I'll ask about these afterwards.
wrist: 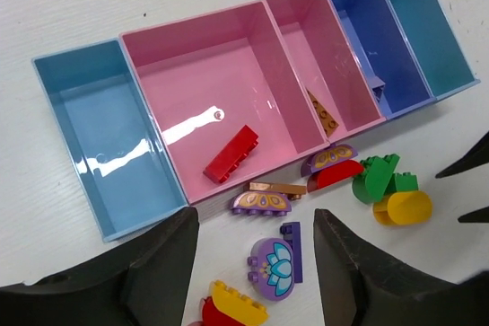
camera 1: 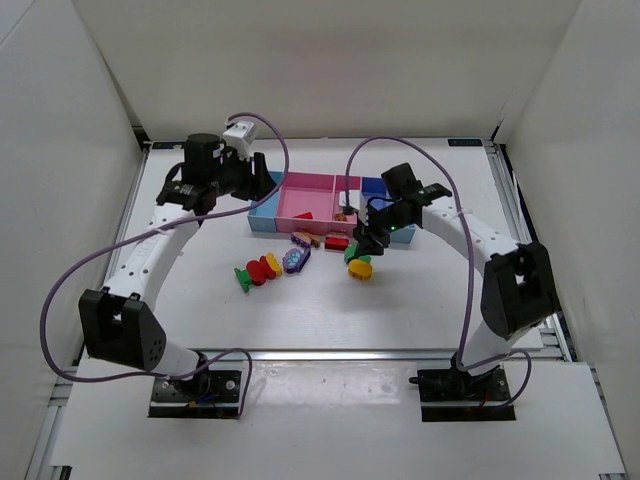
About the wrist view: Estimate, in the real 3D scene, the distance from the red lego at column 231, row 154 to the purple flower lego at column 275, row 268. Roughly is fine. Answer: 126 mm.
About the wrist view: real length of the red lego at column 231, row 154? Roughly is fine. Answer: 68 mm.
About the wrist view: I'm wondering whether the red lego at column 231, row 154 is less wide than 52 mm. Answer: Yes.
